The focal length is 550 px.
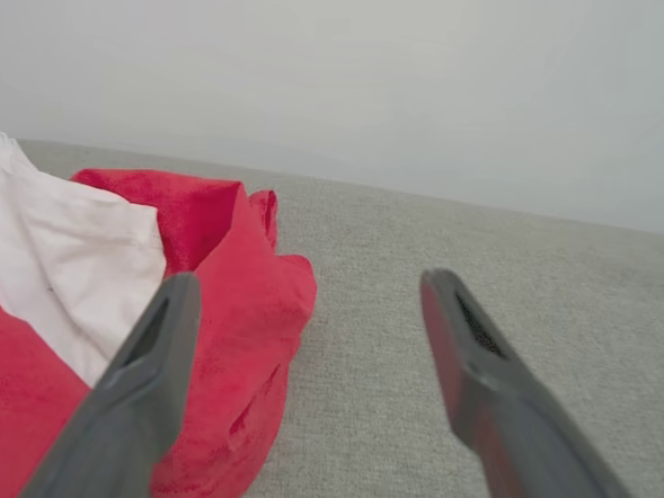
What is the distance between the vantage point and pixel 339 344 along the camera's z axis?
29.6cm

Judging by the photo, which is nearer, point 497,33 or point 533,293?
point 533,293

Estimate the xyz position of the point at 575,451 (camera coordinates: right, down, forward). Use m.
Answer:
(0.029, 0.024, 0.068)

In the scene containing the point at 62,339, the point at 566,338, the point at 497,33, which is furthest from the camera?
the point at 497,33

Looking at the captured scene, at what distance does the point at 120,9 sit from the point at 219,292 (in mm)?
406

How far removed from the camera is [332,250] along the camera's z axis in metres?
0.364

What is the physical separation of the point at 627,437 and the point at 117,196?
0.263 metres

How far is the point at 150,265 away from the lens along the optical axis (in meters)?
0.251

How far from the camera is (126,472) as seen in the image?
0.074 meters

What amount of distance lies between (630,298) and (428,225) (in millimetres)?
140

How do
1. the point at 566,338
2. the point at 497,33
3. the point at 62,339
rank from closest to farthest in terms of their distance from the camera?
the point at 62,339, the point at 566,338, the point at 497,33

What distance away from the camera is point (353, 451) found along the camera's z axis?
9.74 inches

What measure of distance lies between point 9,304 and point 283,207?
20.9 cm

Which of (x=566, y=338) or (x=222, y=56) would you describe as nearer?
(x=566, y=338)

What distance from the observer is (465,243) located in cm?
39.9

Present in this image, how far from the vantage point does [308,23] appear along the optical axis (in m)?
0.519

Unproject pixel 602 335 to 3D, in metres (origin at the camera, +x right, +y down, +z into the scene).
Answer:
(0.158, 0.050, 0.337)

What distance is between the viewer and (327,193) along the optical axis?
0.430m

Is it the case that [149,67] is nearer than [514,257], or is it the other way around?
[514,257]

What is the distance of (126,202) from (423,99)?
0.392 metres

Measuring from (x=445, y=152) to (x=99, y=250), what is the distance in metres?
0.437

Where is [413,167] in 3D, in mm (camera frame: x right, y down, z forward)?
(88, -90, 612)

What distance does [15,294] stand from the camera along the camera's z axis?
0.226 m
